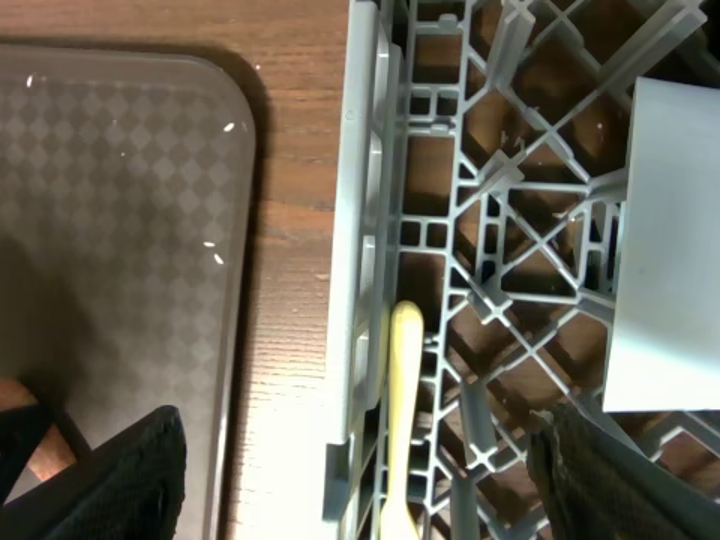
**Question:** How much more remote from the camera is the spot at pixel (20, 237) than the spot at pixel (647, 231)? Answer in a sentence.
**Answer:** The additional distance from the camera to the spot at pixel (20, 237), beyond the spot at pixel (647, 231), is 17.8 centimetres.

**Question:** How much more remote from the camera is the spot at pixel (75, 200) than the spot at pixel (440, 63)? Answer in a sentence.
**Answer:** The additional distance from the camera to the spot at pixel (75, 200), beyond the spot at pixel (440, 63), is 4.5 centimetres.

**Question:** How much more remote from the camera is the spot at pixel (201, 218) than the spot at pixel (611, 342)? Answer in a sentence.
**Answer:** The additional distance from the camera to the spot at pixel (201, 218), beyond the spot at pixel (611, 342), is 15.0 centimetres.

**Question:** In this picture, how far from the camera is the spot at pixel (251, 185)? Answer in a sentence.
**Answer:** The distance between the lens and the spot at pixel (251, 185) is 27.9 centimetres.

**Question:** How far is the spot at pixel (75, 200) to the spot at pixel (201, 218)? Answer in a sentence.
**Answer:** The 3D distance between the spot at pixel (75, 200) and the spot at pixel (201, 218) comes to 8.6 centimetres.

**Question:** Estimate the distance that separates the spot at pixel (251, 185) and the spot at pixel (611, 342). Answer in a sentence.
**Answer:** The distance from the spot at pixel (251, 185) to the spot at pixel (611, 342) is 20.7 centimetres.

